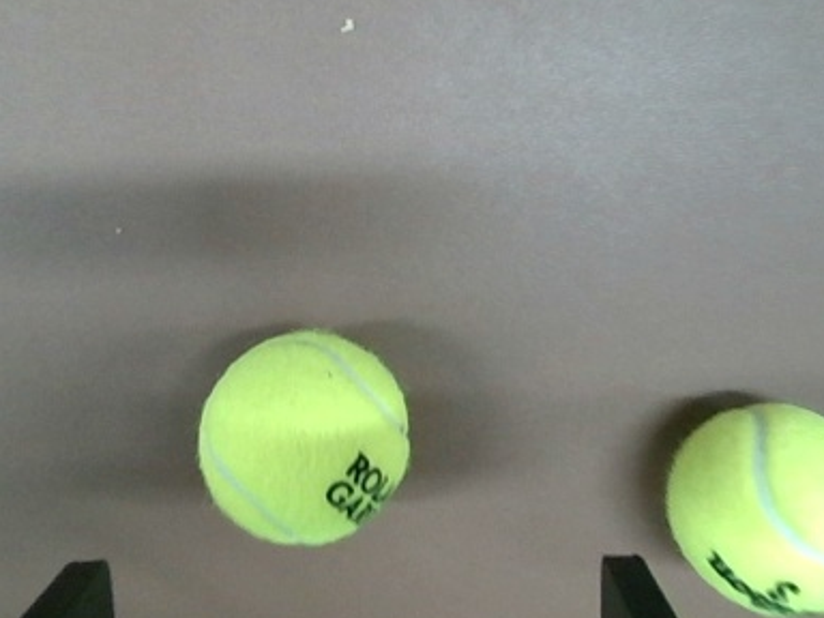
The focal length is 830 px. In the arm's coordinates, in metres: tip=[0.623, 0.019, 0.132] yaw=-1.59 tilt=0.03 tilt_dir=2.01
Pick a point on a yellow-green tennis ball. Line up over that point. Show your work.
Yellow-green tennis ball: pixel (777, 498)
Spot straight below the gripper: (382, 434)
Error right in the picture ≈ 0.117 m
Error up in the picture ≈ -0.019 m
Picture right, in the arm's axes = (cos(yaw), sin(yaw)) = (cos(-1.59), sin(-1.59)) = (-0.019, -1.000)
Picture up, in the arm's axes = (-sin(yaw), cos(yaw)) = (1.000, -0.019)
Move = error right × picture right + error up × picture up = 0.117 × (-0.019, -1.000) + (-0.019) × (1.000, -0.019) = (-0.021, -0.117) m
Goal = tip + move = (0.623, 0.019) + (-0.021, -0.117) = (0.602, -0.098) m
Length of the move = √((-0.021)² + (-0.117)²) = 0.119 m
Lined up before moving (within 0.02 m)? 0.119 ≥ 0.02, so no
